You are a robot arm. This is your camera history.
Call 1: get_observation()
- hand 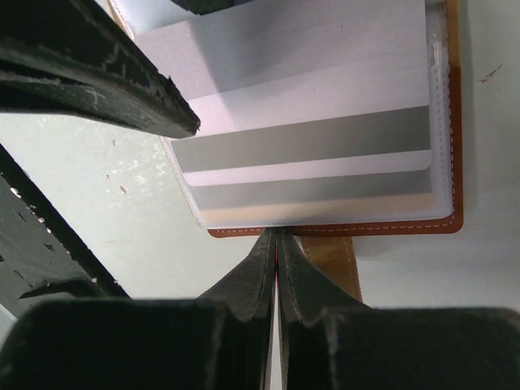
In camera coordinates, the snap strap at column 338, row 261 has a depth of 14.2 cm.
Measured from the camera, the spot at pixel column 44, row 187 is 19.0 cm away.
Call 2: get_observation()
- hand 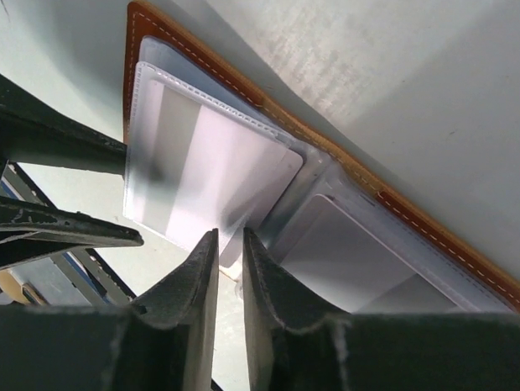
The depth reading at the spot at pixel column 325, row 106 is 10.3 cm.
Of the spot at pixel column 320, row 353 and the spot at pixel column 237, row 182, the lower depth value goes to the spot at pixel column 320, row 353.
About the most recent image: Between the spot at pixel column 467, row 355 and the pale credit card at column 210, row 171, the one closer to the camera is the spot at pixel column 467, row 355.
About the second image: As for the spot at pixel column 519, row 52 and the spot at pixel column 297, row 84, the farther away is the spot at pixel column 297, row 84.
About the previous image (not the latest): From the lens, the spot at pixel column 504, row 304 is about 13.4 cm away.
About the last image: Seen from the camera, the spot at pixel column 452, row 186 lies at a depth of 9.6 cm.
